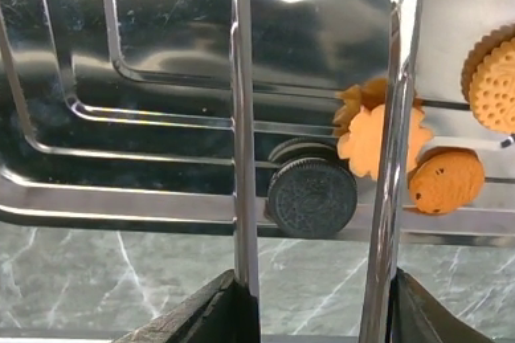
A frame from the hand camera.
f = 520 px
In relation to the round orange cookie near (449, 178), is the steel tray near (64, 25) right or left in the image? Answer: Left
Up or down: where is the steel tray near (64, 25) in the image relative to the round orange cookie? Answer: Up
